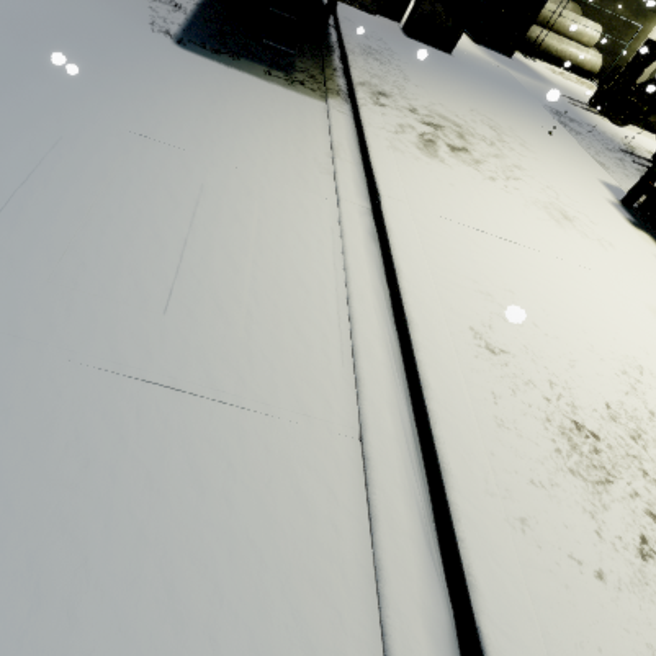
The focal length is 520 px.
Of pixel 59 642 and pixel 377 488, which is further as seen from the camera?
pixel 377 488

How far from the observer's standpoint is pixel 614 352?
543 cm

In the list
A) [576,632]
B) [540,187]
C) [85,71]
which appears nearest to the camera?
[576,632]

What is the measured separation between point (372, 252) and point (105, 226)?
2556 millimetres

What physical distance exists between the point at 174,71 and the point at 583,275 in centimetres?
574

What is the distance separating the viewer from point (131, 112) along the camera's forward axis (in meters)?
5.33

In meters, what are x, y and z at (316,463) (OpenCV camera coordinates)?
(-0.09, 0.82, 3.43)

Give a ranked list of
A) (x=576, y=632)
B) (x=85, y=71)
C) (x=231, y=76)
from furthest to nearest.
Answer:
(x=231, y=76), (x=85, y=71), (x=576, y=632)

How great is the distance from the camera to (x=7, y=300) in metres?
3.15

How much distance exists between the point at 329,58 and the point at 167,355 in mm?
8135

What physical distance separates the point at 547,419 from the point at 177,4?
8.88m

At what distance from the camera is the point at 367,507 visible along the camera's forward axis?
3395mm

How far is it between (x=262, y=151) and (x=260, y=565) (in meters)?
4.51

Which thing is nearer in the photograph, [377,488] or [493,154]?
[377,488]

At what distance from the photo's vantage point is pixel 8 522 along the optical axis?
243 centimetres

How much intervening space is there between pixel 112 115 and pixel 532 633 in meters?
5.42

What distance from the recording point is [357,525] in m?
3.28

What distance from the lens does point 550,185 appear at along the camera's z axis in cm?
842

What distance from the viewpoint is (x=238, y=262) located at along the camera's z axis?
4379 mm

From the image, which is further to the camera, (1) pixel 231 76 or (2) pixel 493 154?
(2) pixel 493 154

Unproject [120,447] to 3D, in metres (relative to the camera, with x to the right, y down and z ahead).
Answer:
(-1.16, 0.65, 2.91)

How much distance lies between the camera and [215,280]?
4118 mm

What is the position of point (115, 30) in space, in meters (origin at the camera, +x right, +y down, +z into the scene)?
(-3.02, -4.25, 6.66)
